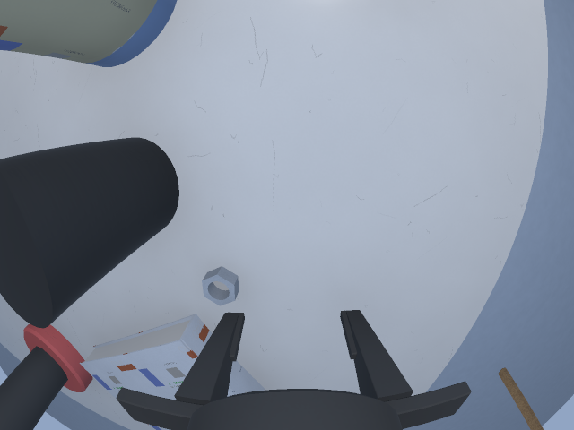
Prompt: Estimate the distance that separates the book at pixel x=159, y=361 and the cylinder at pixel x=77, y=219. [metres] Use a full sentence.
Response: The direct distance between the book at pixel x=159, y=361 and the cylinder at pixel x=77, y=219 works out to 0.11 m.

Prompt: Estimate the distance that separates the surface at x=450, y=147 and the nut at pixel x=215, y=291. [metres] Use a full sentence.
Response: The direct distance between the surface at x=450, y=147 and the nut at pixel x=215, y=291 works out to 0.13 m.

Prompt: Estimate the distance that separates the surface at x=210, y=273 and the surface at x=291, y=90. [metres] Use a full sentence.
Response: The direct distance between the surface at x=210, y=273 and the surface at x=291, y=90 works out to 0.09 m.

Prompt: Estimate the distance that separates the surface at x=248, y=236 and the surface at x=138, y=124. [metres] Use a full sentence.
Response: The direct distance between the surface at x=248, y=236 and the surface at x=138, y=124 works out to 0.07 m.

